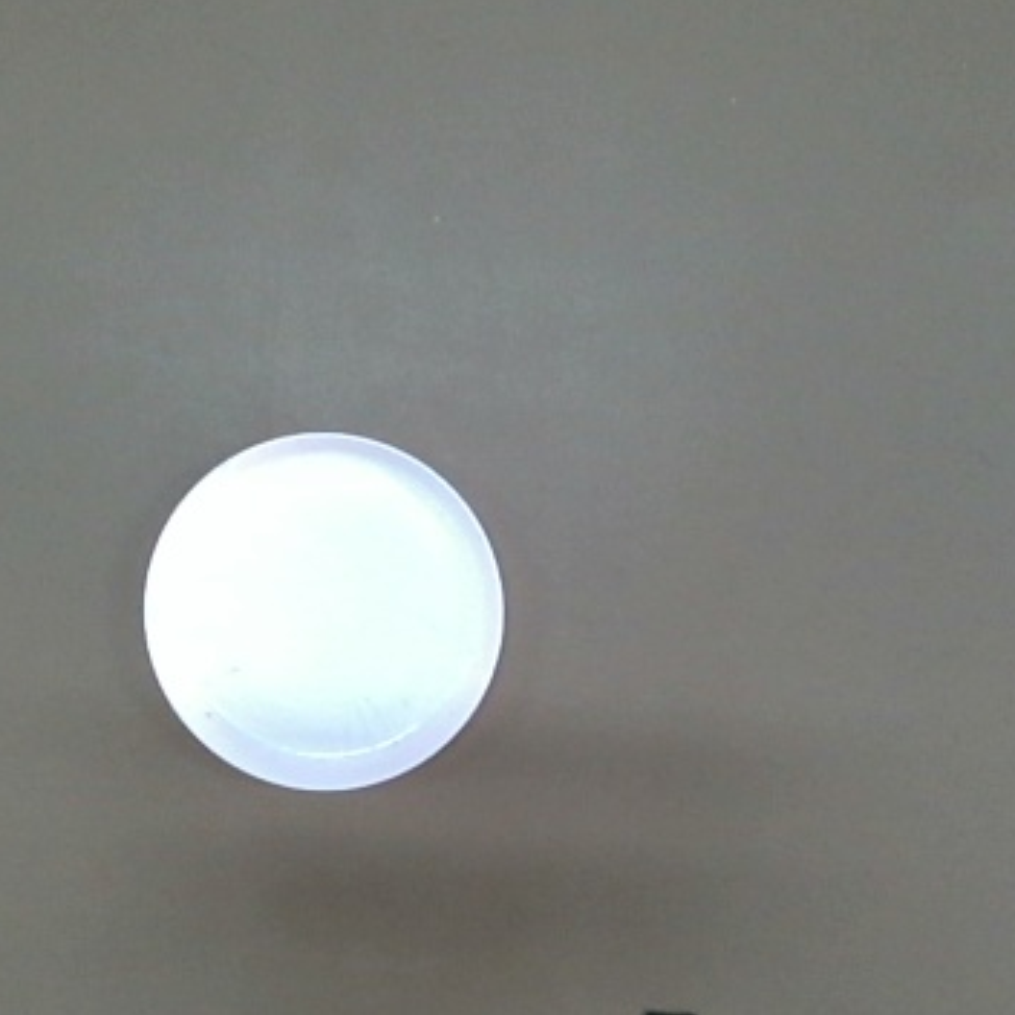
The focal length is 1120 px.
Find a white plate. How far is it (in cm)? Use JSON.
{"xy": [321, 583], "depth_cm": 58.4}
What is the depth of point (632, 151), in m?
0.56
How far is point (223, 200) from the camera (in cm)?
56.6
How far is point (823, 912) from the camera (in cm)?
60.3
